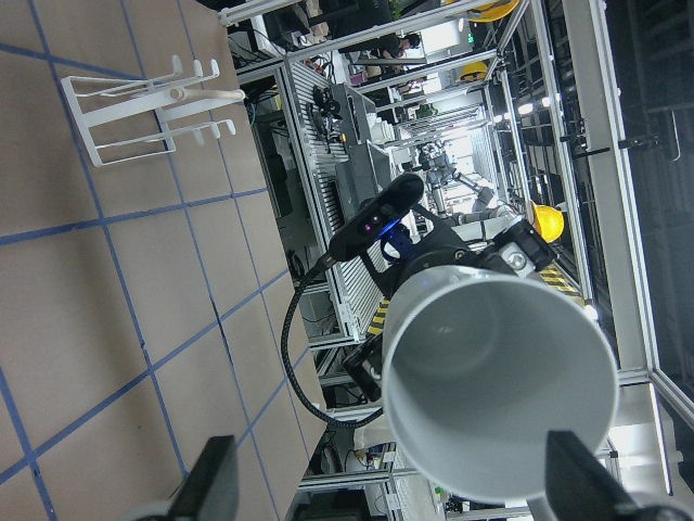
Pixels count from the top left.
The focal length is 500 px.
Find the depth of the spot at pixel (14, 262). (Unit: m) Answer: roughly 0.533 m
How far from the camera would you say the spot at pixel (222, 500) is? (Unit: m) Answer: roughly 0.129 m
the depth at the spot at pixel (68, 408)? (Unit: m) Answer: roughly 0.581 m
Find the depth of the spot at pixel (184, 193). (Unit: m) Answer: roughly 0.830 m
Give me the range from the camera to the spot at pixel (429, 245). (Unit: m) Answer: roughly 0.353 m
